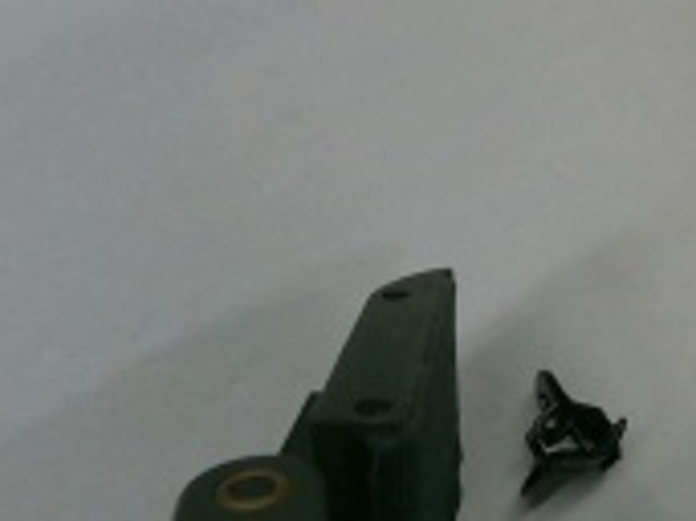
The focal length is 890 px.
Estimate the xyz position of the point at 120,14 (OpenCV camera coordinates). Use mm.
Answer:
(-34, -38, 146)

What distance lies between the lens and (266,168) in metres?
0.137

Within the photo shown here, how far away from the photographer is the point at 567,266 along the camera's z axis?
13.1cm

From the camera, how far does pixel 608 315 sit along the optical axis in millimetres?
128

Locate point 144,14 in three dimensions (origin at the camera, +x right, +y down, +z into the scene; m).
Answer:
(-0.030, -0.038, 0.146)

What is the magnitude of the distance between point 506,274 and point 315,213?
0.030 meters

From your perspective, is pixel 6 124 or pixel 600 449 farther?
pixel 6 124

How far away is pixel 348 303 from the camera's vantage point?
0.129 metres

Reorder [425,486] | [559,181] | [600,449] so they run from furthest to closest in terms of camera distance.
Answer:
1. [559,181]
2. [600,449]
3. [425,486]

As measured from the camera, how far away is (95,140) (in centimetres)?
13.8

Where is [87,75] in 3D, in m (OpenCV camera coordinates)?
(-0.037, -0.027, 0.142)

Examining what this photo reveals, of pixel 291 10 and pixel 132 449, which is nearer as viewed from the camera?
pixel 132 449

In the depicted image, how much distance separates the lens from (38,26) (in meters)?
0.145

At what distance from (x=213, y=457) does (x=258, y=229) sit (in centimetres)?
3.3

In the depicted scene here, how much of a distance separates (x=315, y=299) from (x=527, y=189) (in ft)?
0.120

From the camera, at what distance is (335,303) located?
129mm

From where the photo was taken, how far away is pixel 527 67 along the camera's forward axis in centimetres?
14.4

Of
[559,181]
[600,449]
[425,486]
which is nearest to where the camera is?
[425,486]

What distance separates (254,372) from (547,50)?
7.1 cm

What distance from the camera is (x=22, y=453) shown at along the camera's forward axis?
0.121m

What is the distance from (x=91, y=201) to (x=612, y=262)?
0.076 m

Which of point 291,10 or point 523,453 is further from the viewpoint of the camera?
point 291,10

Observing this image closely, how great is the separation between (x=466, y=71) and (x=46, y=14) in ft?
0.210
